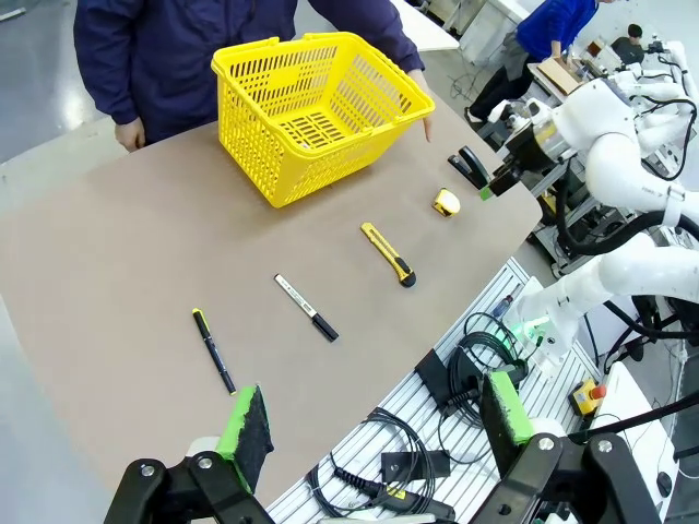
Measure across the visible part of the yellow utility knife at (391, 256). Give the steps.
True size ≈ 14.2 cm
Edge pixels: (367, 223), (412, 285)
Size in the image = √((412 − 367)² + (285 − 223)²) = 77 px
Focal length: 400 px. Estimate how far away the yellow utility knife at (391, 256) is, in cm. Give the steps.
Depth = focal length × true size ÷ size in the image = 400 × 14.2 ÷ 77 = 73.8 cm
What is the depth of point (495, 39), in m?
3.72
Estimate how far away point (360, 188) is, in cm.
79.0
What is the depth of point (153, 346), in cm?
49.5
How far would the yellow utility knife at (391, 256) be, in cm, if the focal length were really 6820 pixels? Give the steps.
Depth = focal length × true size ÷ size in the image = 6820 × 14.2 ÷ 77 = 1257.7 cm
